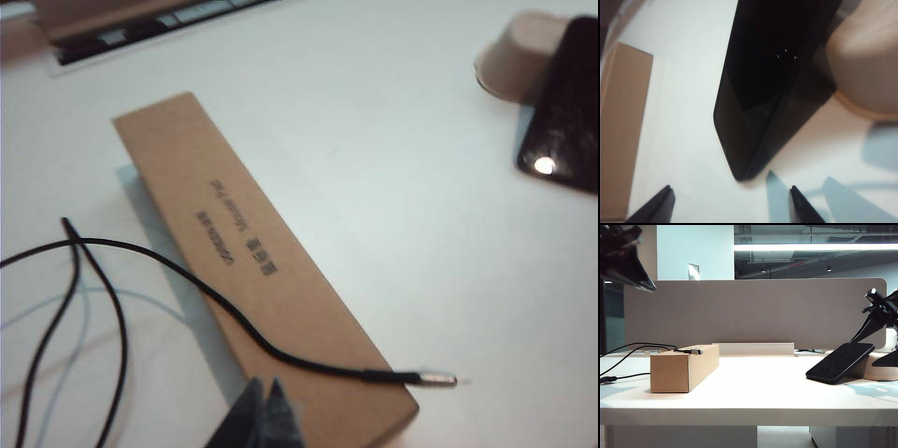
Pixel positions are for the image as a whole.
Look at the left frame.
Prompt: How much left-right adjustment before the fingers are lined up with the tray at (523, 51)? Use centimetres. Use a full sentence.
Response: The horizontal offset in the image from the tool tip to the tray at (523, 51) is 22.0 centimetres to the right.

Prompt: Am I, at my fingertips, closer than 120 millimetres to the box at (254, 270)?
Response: no

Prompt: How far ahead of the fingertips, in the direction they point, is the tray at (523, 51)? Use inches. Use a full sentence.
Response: The forward distance from the fingertips along the gripper's axis to the tray at (523, 51) is 15.4 inches.

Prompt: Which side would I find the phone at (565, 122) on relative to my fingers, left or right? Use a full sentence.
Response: To center on the phone at (565, 122), the arm must translate right.

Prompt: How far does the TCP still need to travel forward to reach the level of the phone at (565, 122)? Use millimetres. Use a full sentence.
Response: For the fingertips to be even with the phone at (565, 122), the arm must advance 310 millimetres.

